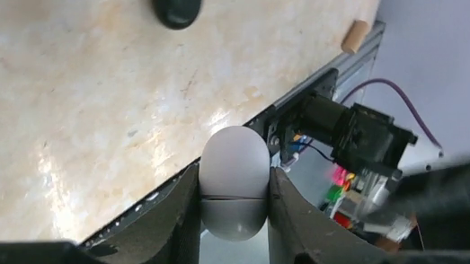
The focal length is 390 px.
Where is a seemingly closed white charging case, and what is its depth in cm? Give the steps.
Position in the image: (235, 166)
Edge pixels: (234, 126), (234, 241)
Size in pixels = 241 - 126 = 115 px
True size ≈ 3.8 cm
Depth = focal length * true size / size in pixels = 390 * 3.8 / 115 = 12.9 cm
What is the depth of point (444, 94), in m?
0.745
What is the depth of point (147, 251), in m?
0.071
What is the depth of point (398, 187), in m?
0.219
